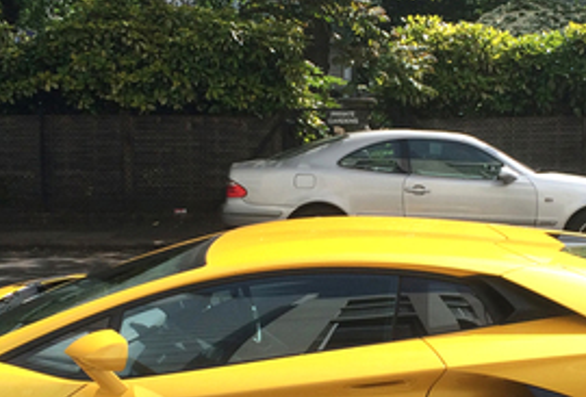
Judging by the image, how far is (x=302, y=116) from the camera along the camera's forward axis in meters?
16.3

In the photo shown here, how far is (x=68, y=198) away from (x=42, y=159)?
2.17ft

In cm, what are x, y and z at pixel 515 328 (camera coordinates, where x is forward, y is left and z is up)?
(378, -75, -44)

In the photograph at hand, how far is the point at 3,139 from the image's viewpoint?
54.2 feet

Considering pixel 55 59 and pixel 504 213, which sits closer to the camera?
pixel 504 213

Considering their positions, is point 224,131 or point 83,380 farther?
point 224,131

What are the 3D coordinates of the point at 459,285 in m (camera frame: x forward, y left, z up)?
(3.90, -0.57, -0.30)

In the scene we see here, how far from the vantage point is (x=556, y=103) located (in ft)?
53.5

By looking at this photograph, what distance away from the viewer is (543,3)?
26.4 meters

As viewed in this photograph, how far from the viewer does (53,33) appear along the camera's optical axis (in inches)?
648

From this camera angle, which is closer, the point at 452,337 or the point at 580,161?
the point at 452,337

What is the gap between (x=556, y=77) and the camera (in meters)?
16.2

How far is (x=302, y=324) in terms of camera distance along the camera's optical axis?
155 inches

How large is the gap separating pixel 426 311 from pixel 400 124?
41.8 feet

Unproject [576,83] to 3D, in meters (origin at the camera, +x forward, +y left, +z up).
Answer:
(16.12, -4.00, 1.62)

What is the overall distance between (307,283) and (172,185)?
12.5 m

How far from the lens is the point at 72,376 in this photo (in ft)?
12.7

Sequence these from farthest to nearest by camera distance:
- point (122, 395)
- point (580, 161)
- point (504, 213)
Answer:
point (580, 161) > point (504, 213) > point (122, 395)

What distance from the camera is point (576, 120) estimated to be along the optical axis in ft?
52.8

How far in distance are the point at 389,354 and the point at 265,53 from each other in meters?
12.7

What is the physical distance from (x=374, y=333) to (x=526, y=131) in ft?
41.9

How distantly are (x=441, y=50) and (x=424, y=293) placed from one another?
12764 millimetres

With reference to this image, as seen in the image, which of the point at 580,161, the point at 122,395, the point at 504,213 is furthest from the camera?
the point at 580,161
